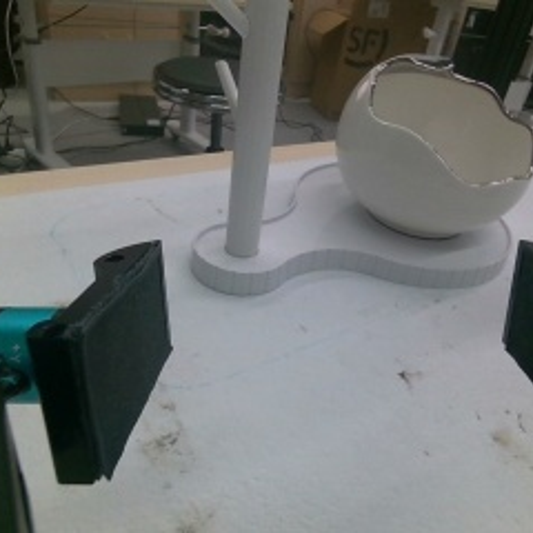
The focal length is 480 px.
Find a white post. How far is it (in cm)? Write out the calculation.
Pixel: (260, 112)
Endpoints: (235, 125), (271, 129)
Apparent span = √((271 - 235)² + (129 - 125)²) = 36 px
Physical span ≈ 1.8 cm
Distance = focal length × physical span / apparent span = 480 × 1.8 / 36 = 24.0 cm
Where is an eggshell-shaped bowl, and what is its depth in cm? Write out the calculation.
Pixel: (420, 183)
Endpoints: (345, 107), (518, 198)
Apparent span = √((518 - 345)² + (198 - 107)²) = 195 px
Physical span ≈ 12.5 cm
Distance = focal length × physical span / apparent span = 480 × 12.5 / 195 = 30.8 cm
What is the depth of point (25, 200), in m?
0.323
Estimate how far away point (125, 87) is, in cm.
234.0
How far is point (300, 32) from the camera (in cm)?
257.6
